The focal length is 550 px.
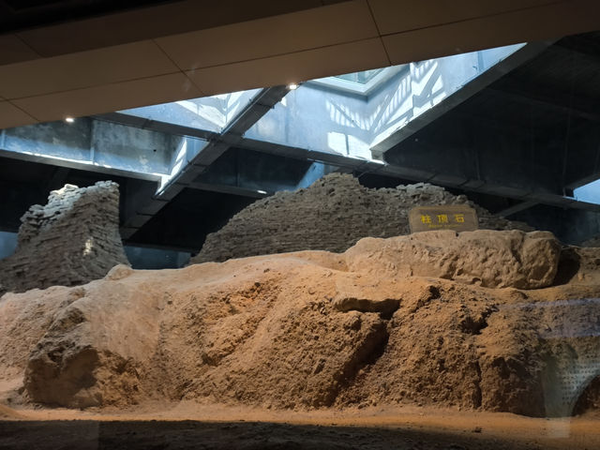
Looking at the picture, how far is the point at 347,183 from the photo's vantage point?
9555mm

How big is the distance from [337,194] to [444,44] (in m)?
6.09

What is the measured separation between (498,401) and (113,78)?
310 centimetres

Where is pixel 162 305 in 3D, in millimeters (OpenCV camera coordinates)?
(-1105, 645, 4426)

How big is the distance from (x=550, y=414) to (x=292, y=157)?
732cm

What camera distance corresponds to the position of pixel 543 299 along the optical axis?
3.49 meters

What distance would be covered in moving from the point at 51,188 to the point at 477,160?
6072 millimetres

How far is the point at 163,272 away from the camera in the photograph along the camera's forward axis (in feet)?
16.8

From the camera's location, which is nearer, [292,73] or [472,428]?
[472,428]

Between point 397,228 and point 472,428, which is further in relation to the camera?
point 397,228

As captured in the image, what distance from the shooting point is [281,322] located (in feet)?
11.8

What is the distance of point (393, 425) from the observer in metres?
2.29

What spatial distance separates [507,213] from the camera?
270 inches

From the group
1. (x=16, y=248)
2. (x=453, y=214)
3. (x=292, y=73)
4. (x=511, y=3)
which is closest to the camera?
(x=511, y=3)

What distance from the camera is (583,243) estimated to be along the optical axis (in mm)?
4859

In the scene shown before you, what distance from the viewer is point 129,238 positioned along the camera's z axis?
9.45m

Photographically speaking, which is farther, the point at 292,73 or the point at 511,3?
the point at 292,73

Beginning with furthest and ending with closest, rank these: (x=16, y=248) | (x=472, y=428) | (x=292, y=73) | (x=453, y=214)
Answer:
(x=16, y=248) > (x=453, y=214) > (x=292, y=73) > (x=472, y=428)

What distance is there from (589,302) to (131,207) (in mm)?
8135

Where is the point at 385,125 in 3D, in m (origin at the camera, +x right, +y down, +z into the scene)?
(1.18, -1.37, 7.56)

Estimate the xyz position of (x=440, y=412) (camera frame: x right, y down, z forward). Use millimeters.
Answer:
(714, 958, 2805)

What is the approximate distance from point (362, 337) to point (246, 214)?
6.68 m

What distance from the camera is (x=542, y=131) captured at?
486cm
